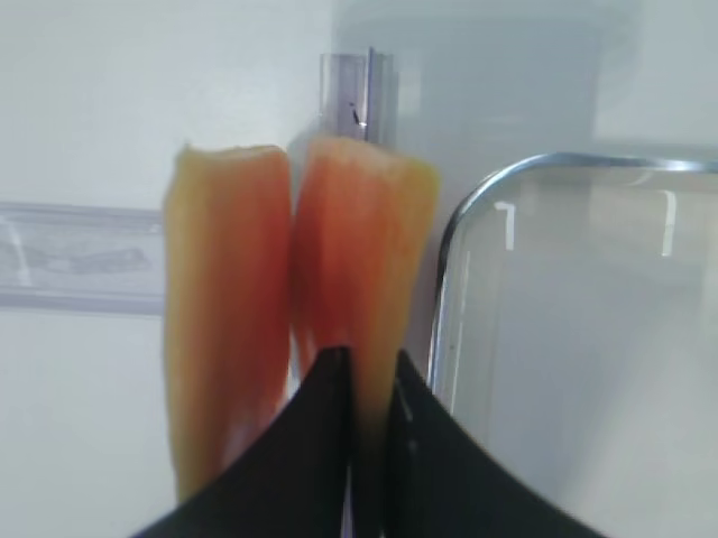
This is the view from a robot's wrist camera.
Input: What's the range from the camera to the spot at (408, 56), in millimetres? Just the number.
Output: 158
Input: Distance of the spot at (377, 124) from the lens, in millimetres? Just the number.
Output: 163
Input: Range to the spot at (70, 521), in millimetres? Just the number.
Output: 205
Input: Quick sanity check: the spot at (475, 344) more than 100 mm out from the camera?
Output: yes
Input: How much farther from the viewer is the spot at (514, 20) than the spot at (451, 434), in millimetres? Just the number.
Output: 72
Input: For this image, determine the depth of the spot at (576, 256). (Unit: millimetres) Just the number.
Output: 175
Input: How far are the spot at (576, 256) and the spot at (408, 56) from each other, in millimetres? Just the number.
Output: 81
